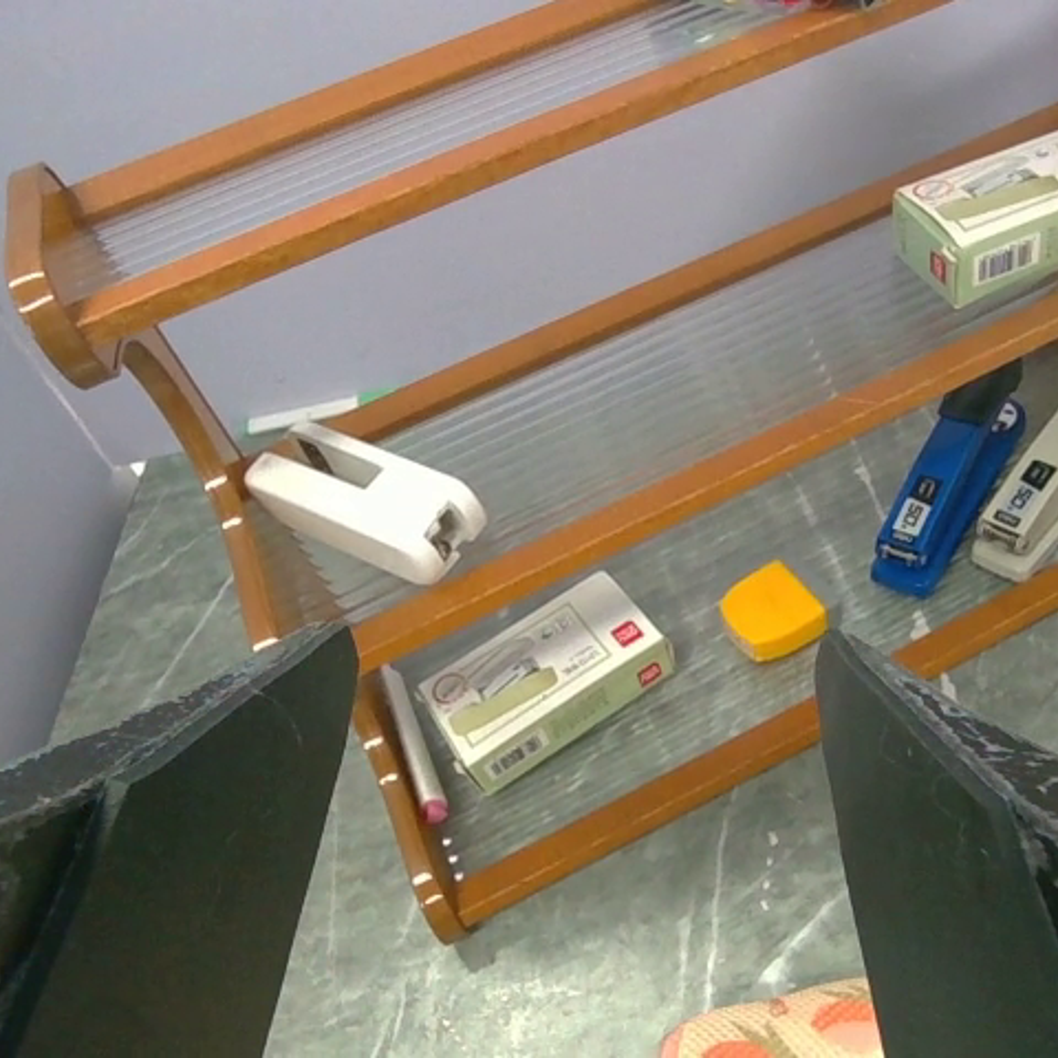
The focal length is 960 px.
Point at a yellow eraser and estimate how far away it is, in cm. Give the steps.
Position in the image: (772, 607)
Edges: (747, 576), (796, 650)
Size in pixels = √((796 − 747)² + (650 − 576)²) = 89 px
Physical size ≈ 4.5 cm
Distance from the camera = focal length × physical size / size in pixels = 960 × 4.5 / 89 = 48.5 cm
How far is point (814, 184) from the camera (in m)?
0.631
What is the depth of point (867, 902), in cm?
11.7
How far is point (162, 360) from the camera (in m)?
0.357
